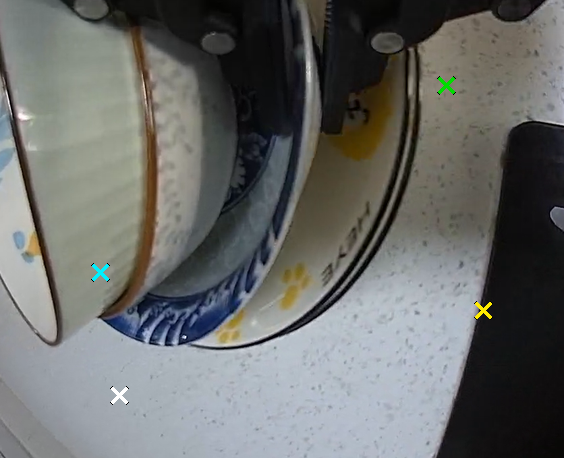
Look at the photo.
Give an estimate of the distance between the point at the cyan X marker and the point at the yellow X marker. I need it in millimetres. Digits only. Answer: 143
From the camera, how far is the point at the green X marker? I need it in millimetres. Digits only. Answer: 149
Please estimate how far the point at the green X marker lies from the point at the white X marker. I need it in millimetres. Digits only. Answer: 357
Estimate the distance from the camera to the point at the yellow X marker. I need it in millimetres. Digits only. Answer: 156
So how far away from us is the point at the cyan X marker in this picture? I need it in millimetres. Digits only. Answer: 96
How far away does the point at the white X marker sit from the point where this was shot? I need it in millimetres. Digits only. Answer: 342
